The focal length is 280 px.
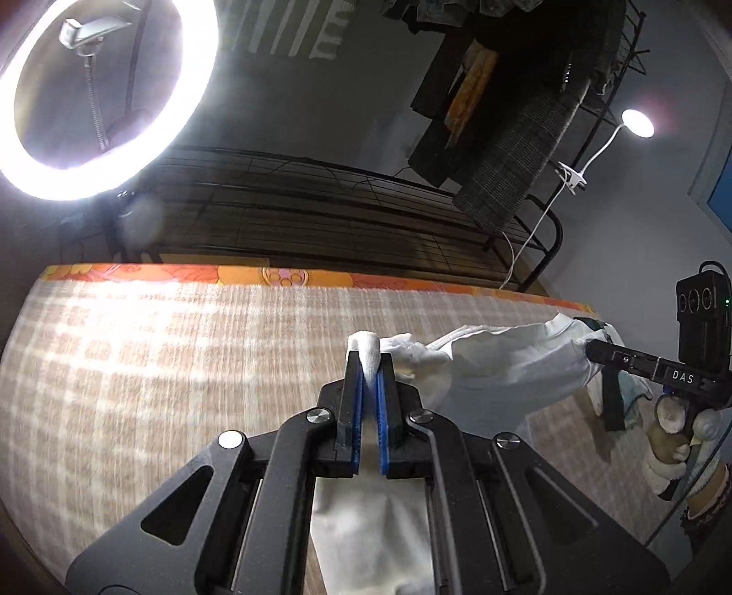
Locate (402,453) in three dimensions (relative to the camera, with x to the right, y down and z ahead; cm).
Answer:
(0.9, 4.4, 6.7)

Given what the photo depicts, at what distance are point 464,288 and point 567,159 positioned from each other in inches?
52.55

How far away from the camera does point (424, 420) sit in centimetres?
7.6

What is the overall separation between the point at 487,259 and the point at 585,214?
0.601 meters

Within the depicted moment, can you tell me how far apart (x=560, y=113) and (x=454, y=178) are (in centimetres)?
39.4

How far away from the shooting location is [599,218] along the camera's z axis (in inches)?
37.98

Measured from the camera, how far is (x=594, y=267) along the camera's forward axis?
1.006 metres

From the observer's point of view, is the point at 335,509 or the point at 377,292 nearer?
the point at 335,509

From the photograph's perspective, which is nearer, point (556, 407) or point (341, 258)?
point (556, 407)

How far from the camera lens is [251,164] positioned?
2.962ft

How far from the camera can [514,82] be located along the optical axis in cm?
46.1

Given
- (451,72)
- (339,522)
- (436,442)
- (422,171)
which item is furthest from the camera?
(422,171)

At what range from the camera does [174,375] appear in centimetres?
19.6

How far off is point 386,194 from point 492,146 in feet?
1.538

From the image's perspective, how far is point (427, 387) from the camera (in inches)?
5.85

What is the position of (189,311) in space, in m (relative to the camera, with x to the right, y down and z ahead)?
(-0.182, 0.020, 0.244)

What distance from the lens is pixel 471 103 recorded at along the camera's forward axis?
53.1 cm
